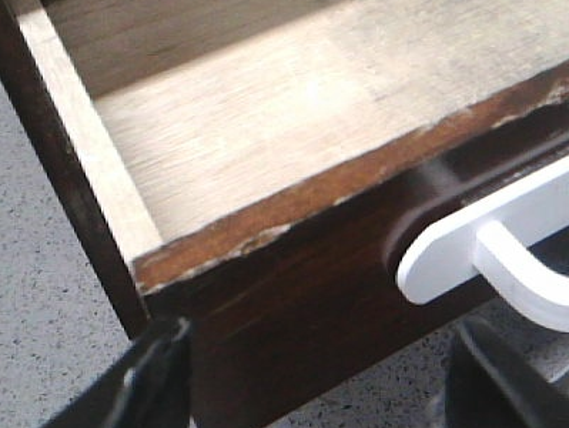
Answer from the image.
> Where along the depth axis is point (481, 72), counting from the camera? Report lengths in millimeters. Roughly is fine. Just the number.
271
> How far does point (454, 191) lie from the point of view of this shot? Report lengths in millimeters. Roughly is fine. Just the number.
157
> Checking: how far is point (117, 385) from my camera right now? Report lengths in millimeters. Roughly is fine. Just the number.
90
> Find the real distance, not the image one, between point (481, 72) and point (107, 357). Report lengths in millimeters. Roughly is fine. Just the number.
217
